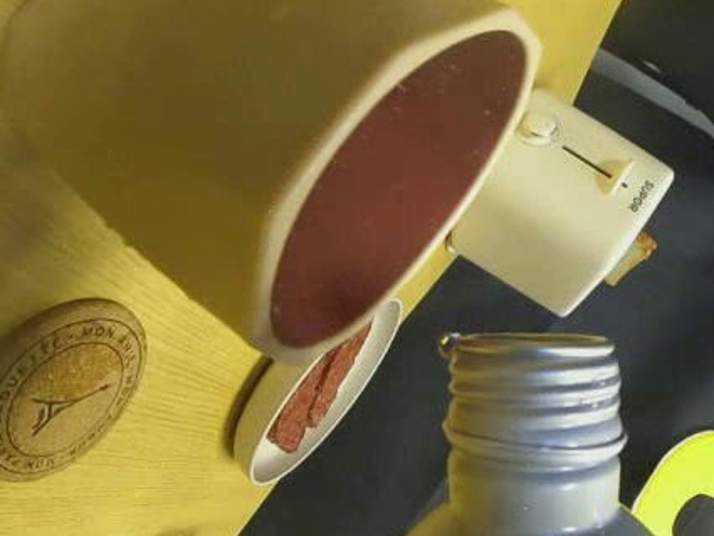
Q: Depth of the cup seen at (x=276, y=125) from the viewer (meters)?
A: 0.062 m
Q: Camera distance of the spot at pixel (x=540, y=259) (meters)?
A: 0.457 m
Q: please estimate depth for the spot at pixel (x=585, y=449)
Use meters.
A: 0.074 m
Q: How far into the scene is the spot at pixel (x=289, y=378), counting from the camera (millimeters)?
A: 317 mm
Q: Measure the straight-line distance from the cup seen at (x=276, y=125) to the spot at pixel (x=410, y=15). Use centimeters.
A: 2.3 cm
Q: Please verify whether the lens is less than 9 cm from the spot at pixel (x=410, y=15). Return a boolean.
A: True
